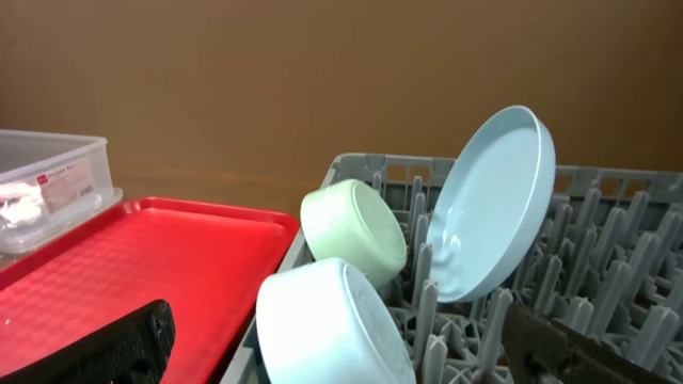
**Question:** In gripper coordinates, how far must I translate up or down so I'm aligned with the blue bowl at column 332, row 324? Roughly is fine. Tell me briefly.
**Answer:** It's 7 cm down in the gripper's frame.

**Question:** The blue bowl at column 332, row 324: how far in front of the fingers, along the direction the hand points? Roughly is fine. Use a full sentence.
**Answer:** The forward offset of the blue bowl at column 332, row 324 from the gripper's fingertips along the gripper's axis is 6 cm.

